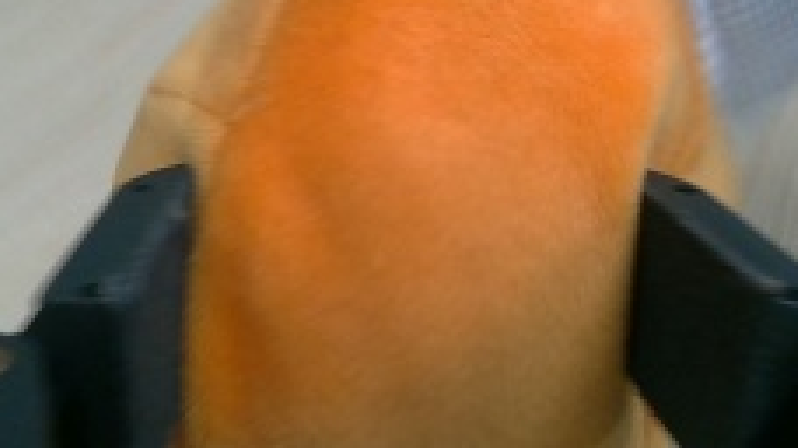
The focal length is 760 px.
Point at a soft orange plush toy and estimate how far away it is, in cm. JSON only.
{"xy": [421, 106], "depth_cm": 8.7}
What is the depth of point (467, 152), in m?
0.086
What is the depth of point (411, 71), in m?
0.088
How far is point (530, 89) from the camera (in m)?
0.089
